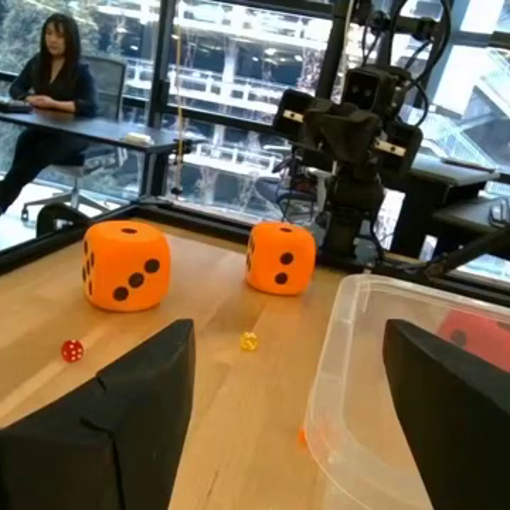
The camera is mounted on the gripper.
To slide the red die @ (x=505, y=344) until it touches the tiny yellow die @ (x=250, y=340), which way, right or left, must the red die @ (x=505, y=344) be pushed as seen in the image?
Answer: left
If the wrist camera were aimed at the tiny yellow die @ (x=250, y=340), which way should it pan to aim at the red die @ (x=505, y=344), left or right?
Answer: right
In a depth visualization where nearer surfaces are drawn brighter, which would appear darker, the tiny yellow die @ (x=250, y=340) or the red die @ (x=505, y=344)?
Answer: the tiny yellow die
